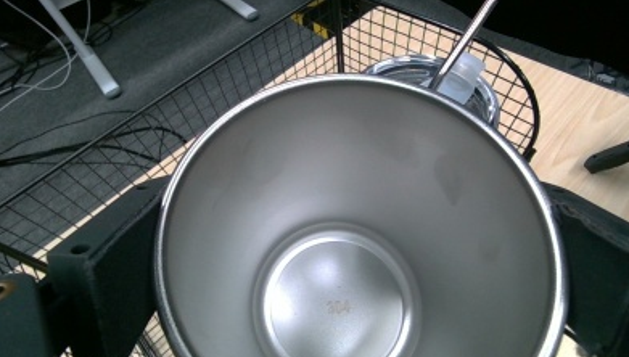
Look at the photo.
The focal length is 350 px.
Query: How far is the spot at (111, 21) to the spot at (288, 7) in centimeters?
Result: Approximately 96.4 cm.
Query: Roughly how far is the spot at (221, 147) from the spot at (575, 217) in the actual scene in centimeters?
Result: roughly 8.1 cm
Query: Depth reading at the spot at (346, 349) in centimeters?
Result: It's about 10.4 cm away.
Query: How far off is the spot at (251, 198) from whoever took this picture in centimeters?
Result: Roughly 10.2 cm.
Query: Identify whichever of the spot at (111, 21) and the spot at (575, 217) lies farther from the camera.
Result: I think the spot at (111, 21).
Query: Pick the farther one: the spot at (288, 7) or the spot at (515, 106).
Result: The farther one is the spot at (288, 7).
Query: What's the camera depth reading for the spot at (221, 147) in centimeters?
Result: The spot at (221, 147) sits about 8.9 cm away.
